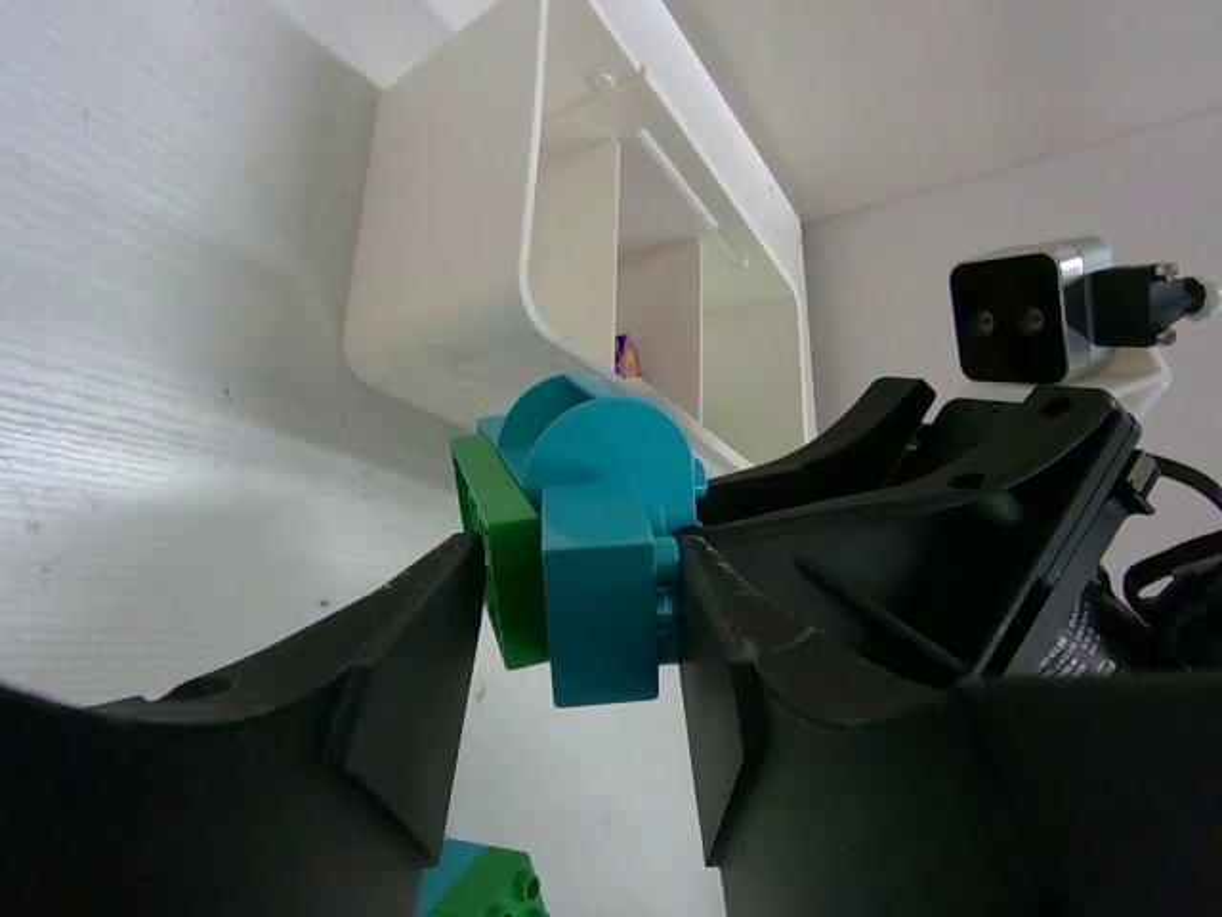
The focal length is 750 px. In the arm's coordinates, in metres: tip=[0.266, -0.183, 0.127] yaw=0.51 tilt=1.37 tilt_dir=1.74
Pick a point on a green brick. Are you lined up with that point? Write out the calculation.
Green brick: pixel (501, 562)
Going straight down, the gripper lands at: (218, 595)
Error right in the picture ≈ -0.016 m (as if seen from straight overhead; perspective puts the point's pixel right of the landing spot)
Error up in the picture ≈ -0.004 m
Picture right, in the arm's axes = (cos(yaw), sin(yaw)) = (cos(0.51), sin(0.51)) = (0.873, 0.488)
Picture up, in the arm's axes = (-sin(yaw), cos(yaw)) = (-0.488, 0.873)
Move = error right × picture right + error up × picture up = -0.016 × (0.873, 0.488) + (-0.004) × (-0.488, 0.873) = (-0.012, -0.011) m
Target = tip + move = (0.266, -0.183) + (-0.012, -0.011) = (0.254, -0.194) m
Length of the move = √((-0.012)² + (-0.011)²) = 0.016 m
Lined up (within 0.02 m)? 0.016 < 0.02, so yes
